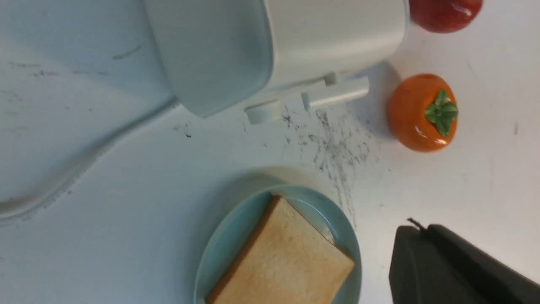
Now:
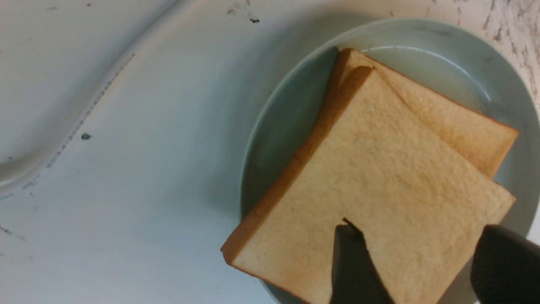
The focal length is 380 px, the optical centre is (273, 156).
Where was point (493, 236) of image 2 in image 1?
on the gripper
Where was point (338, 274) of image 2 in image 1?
on the gripper
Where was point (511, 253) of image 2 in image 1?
on the gripper
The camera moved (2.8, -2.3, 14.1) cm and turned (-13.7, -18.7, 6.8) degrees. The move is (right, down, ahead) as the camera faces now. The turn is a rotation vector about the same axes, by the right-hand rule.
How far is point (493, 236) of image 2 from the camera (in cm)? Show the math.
Same point in image 1: it moves with the camera, so can't triangulate
Estimated depth ≈ 10.8 cm
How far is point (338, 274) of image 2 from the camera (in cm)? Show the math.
Same point in image 1: it moves with the camera, so can't triangulate
Estimated depth ≈ 9.2 cm
